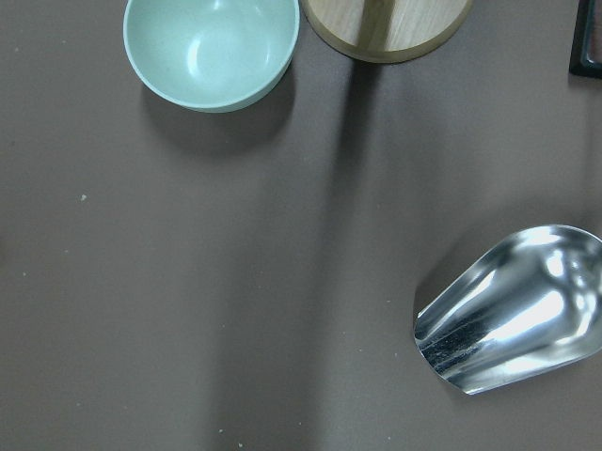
[request] Find the depth of the shiny metal scoop located at column 512, row 311. Use mm. Roughly is fine. Say it as you would aloud.
[reply] three hundred nineteen millimetres
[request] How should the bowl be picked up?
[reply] Grip it gently by the rim and keep it level.
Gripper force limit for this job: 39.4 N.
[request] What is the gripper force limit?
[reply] The gripper force limit is 39.4 N.
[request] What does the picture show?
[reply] A few items, including a bowl, a round wooden object and a metal scoop, sit spread out on a plain grey-brown surface.
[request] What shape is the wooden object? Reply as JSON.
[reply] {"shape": "round"}
